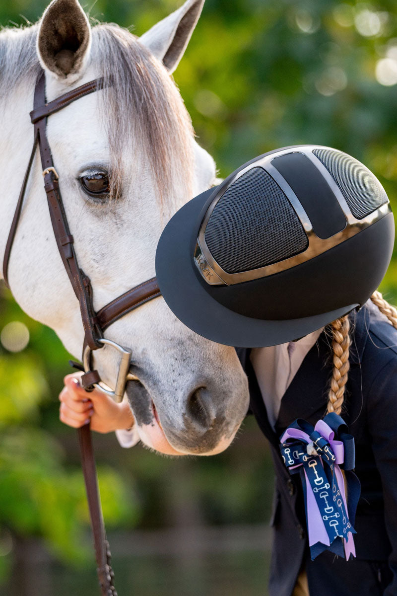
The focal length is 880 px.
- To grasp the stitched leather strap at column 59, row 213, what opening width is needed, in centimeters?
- 2.0 cm
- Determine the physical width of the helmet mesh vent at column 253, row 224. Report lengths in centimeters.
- 11.3 cm
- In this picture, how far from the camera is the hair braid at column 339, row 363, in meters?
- 1.065 m
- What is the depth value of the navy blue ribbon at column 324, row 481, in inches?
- 42.6 in
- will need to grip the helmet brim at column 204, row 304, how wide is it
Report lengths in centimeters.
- 19.4 cm
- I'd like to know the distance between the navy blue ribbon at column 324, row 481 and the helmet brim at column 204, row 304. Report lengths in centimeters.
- 26.4 cm
